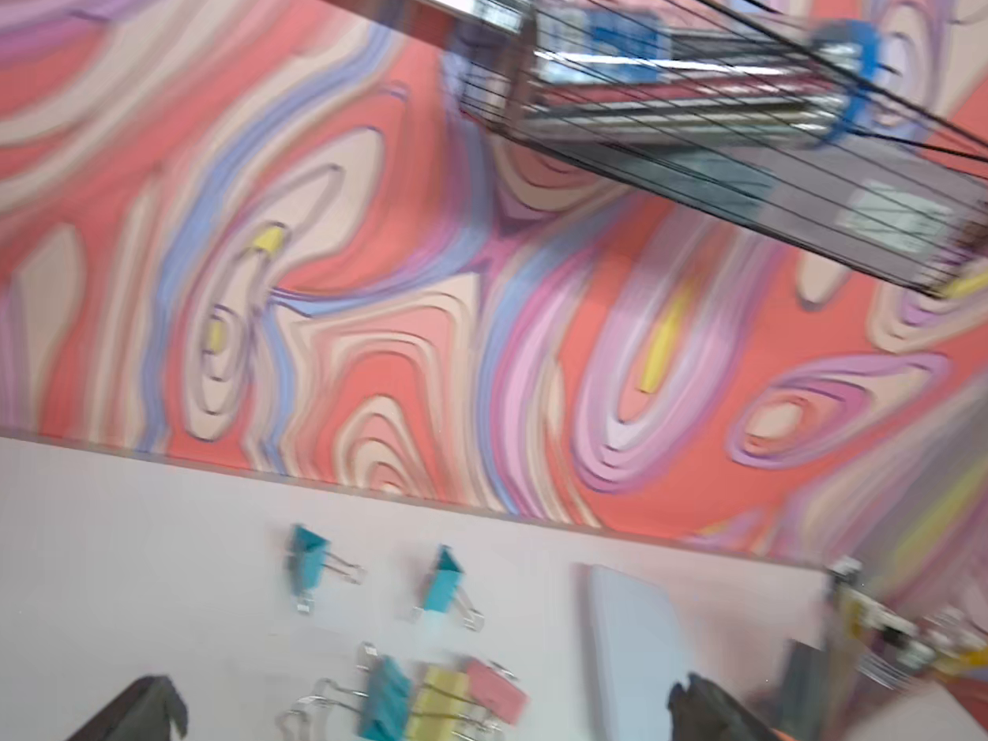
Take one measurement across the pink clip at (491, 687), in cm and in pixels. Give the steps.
Physical size: about 5.3 cm
Edge pixels: (465, 670), (524, 709)
Size in the image = sqrt((524 - 465)^2 + (709 - 670)^2) = 71 px
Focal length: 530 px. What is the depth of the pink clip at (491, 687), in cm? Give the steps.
Distance from the camera = focal length * physical size / size in the image = 530 * 5.3 / 71 = 39.6 cm
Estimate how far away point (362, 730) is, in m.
0.379
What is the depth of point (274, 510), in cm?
54.0
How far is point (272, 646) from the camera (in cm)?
41.8
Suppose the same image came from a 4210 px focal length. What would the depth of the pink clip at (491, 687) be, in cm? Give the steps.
Distance from the camera = focal length * physical size / size in the image = 4210 * 5.3 / 71 = 314.3 cm
